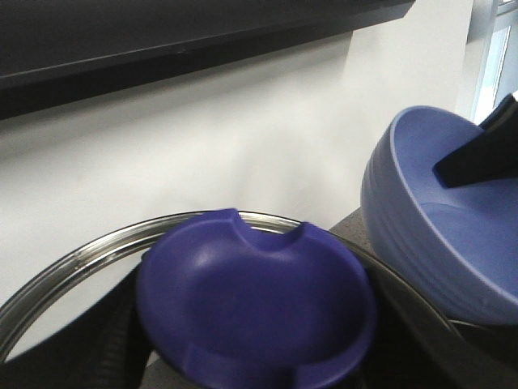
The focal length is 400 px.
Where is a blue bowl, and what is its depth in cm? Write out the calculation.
Location: (248, 308)
Endpoints: (137, 299), (373, 299)
Apparent size = 373 - 137 = 236 px
True size ~ 5.2 cm
Depth = focal length * true size / apparent size = 400 * 5.2 / 236 = 8.8 cm
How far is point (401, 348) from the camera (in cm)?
7.8
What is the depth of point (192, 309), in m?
0.090
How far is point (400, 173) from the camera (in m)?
0.206
